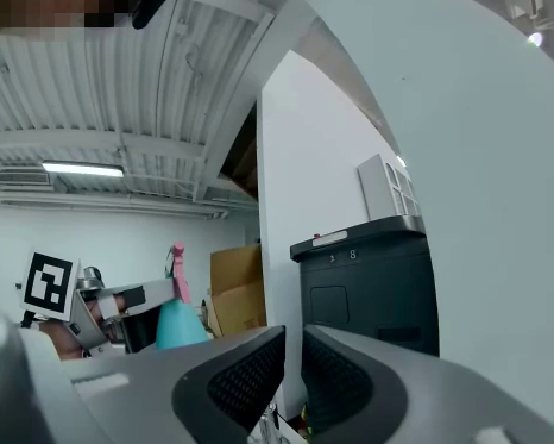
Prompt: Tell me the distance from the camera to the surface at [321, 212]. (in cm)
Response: 117cm

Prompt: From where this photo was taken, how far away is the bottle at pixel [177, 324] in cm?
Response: 18cm

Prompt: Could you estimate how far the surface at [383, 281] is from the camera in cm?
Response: 43cm

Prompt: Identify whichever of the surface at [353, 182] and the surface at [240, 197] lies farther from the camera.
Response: the surface at [240, 197]

